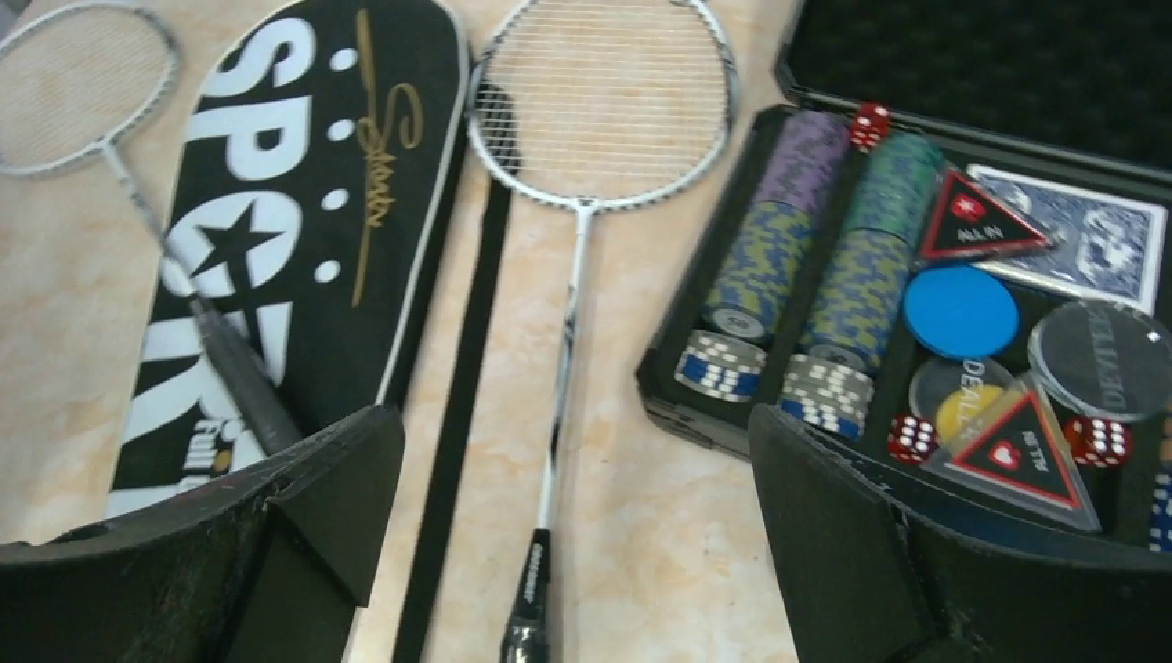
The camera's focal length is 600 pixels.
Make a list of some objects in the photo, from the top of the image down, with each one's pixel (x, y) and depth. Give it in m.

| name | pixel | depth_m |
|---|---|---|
| white badminton racket | [79, 79] | 0.561 |
| white badminton racket | [588, 109] | 0.456 |
| red dice | [871, 123] | 0.333 |
| poker chip | [897, 187] | 0.312 |
| red triangular plaque | [966, 223] | 0.299 |
| poker chip | [747, 300] | 0.297 |
| poker chip | [856, 307] | 0.287 |
| blue round button | [959, 312] | 0.288 |
| poker chip | [831, 352] | 0.289 |
| poker chip | [713, 365] | 0.292 |
| red dice | [911, 439] | 0.267 |
| red dice | [1099, 442] | 0.257 |
| red triangular plaque | [1015, 450] | 0.263 |
| black strap | [431, 544] | 0.334 |

